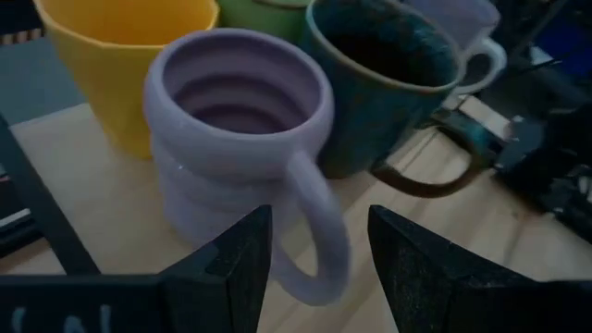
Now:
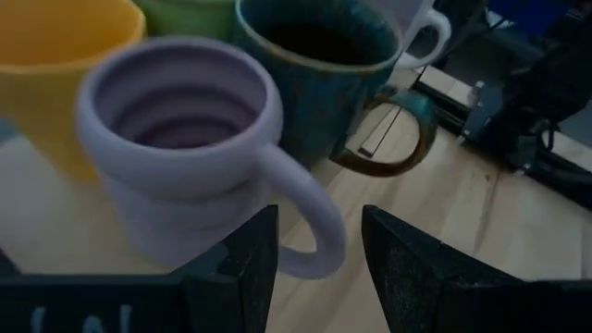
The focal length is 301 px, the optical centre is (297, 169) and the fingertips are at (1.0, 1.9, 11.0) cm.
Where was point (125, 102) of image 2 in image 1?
[191, 79]
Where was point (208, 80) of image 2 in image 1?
[269, 75]
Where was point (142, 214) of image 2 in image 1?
[183, 188]
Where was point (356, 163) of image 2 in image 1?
[392, 179]
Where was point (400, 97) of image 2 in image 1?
[454, 120]
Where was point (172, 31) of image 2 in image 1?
[243, 27]
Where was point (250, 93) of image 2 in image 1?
[304, 95]
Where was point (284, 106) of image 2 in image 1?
[336, 113]
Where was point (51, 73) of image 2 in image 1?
[132, 51]
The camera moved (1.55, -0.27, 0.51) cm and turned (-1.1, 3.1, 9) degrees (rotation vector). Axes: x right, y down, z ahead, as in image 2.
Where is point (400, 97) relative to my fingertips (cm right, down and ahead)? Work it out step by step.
Match in image 1: (454, 120)
Lens distortion: small
With the camera's turn undone = (454, 120) rotated by (1.1, -3.1, -9) degrees = (425, 93)
Disparity in x = 425 − 400 = 25 px
Pixels from centre = 425 − 297 = 128 px
Depth = (focal length × move right − pixels from centre × move ahead) ÷ disparity = (301 × 1.55 − 128 × 0.51) ÷ 25 = (466.55 − 65.28) ÷ 25 = 401.27 ÷ 25 = 16.1 cm
Right of the camera = (x − centre x) × depth ÷ focal length = (400 − 297) × 16.1 ÷ 301 = 5.5 cm
Down from the camera = (y − centre y) × depth ÷ focal length = (97 − 169) × 16.1 ÷ 301 = -3.9 cm
Offset = (right, down, depth) − fingertips = (5.5, -3.9, 16.1) − (1.0, 1.9, 11.0) = (4.5, -5.8, 5.1) cm
Between the fingers? no
